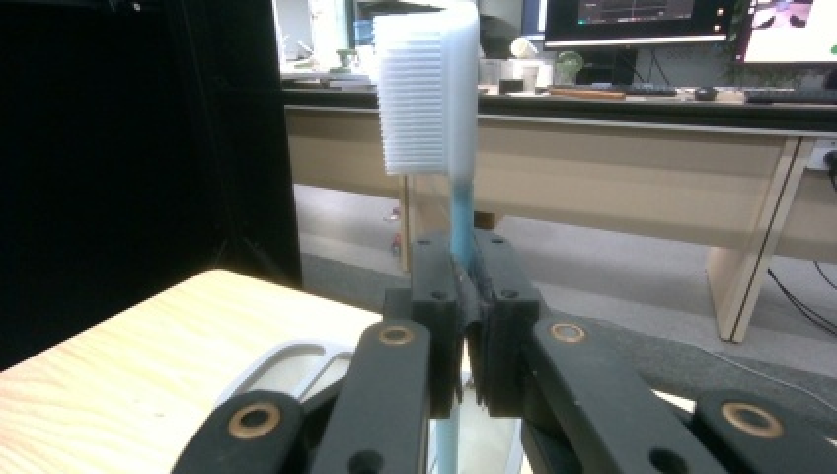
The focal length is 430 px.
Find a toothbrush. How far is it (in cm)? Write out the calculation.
Pixel: (425, 42)
Edges: (383, 137), (474, 137)
Apparent size = 474 - 383 = 91 px
Actual size: about 1.9 cm
Distance = focal length * actual size / apparent size = 430 * 1.9 / 91 = 9.0 cm
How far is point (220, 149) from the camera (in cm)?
132.5
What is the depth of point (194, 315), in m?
0.482
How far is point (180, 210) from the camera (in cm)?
134.9
